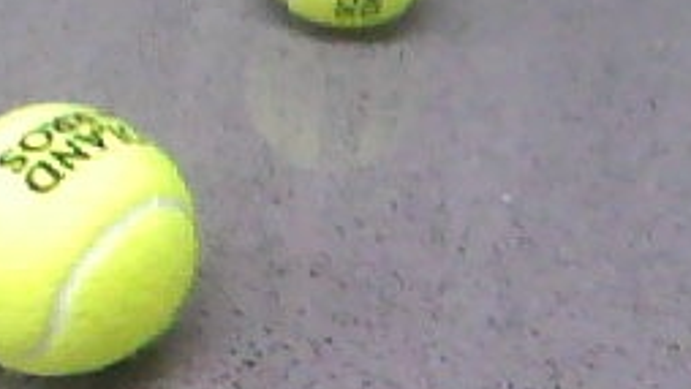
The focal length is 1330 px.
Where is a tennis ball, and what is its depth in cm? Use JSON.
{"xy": [55, 238], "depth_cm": 30.5}
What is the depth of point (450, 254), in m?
0.40
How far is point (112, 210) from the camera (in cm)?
31.0
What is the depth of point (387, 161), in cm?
44.1
